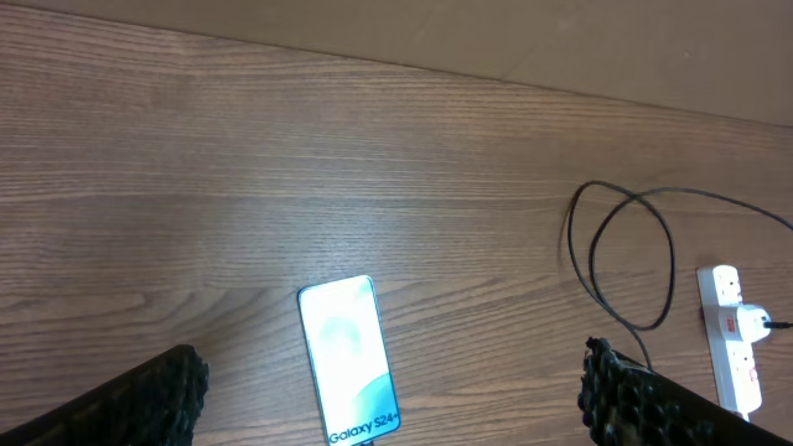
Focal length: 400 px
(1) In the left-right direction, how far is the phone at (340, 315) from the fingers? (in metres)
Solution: left by 0.057 metres
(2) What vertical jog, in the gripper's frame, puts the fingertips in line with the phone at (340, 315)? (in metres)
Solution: down by 0.185 metres
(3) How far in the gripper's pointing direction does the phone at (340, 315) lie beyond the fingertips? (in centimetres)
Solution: 24.8 centimetres
